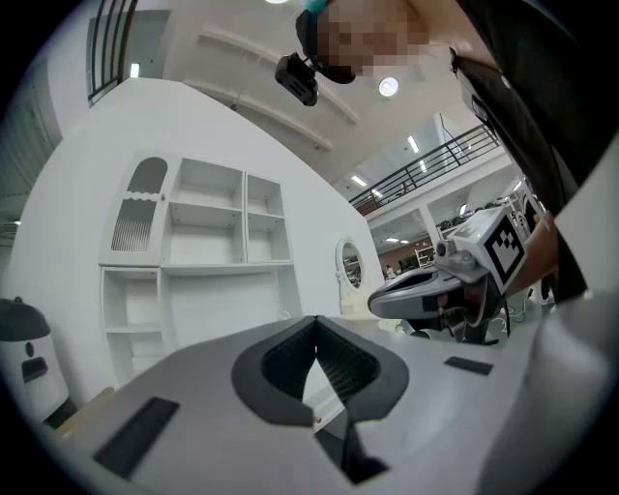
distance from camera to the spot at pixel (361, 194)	440.4 cm
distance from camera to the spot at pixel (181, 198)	75.0 cm
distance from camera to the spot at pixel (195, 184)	81.8 cm
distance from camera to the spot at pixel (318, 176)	202.6 cm
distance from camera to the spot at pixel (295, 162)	176.6 cm
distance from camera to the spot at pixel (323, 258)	148.8 cm
